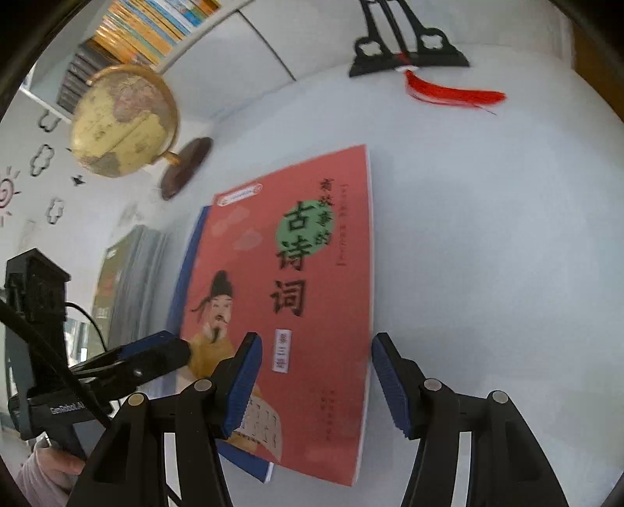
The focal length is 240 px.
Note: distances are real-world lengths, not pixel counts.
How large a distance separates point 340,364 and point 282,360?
0.036m

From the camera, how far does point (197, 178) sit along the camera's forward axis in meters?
0.312

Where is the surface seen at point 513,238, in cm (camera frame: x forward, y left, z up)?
(10.2, -11.4, 2.2)

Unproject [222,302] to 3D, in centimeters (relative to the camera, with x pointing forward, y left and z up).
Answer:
(17.6, 7.2, -2.0)

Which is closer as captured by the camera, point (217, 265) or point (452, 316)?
point (452, 316)

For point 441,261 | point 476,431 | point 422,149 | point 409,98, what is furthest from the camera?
point 409,98

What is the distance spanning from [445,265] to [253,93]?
417 mm

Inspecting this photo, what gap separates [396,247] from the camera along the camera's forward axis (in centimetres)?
13.6

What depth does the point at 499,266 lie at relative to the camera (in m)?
0.103

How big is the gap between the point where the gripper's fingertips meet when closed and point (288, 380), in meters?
0.029

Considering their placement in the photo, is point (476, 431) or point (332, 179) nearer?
point (476, 431)

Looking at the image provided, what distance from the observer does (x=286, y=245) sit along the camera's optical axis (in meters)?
0.164

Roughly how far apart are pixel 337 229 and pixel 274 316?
6.8 cm

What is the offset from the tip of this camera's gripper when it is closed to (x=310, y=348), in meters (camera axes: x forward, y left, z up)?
(0.002, 0.004, -0.004)

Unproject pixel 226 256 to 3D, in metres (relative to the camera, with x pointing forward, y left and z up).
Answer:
(0.192, 0.075, 0.017)

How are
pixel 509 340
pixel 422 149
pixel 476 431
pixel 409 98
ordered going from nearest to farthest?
pixel 476 431 → pixel 509 340 → pixel 422 149 → pixel 409 98

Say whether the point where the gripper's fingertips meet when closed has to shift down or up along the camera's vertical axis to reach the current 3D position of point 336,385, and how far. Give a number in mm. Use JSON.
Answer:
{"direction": "down", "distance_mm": 21}

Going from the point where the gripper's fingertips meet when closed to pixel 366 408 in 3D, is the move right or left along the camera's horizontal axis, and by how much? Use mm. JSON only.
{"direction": "right", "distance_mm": 25}

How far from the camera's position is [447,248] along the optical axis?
0.397 ft

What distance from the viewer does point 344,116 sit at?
0.203m

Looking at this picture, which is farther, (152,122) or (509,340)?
(152,122)

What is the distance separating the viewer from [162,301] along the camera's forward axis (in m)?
0.242

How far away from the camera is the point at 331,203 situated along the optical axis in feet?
0.516

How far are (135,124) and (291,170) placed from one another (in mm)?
244

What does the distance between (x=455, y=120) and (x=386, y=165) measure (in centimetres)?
8.1

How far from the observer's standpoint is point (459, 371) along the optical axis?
0.097 metres

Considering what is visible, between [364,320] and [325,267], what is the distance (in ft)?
0.132
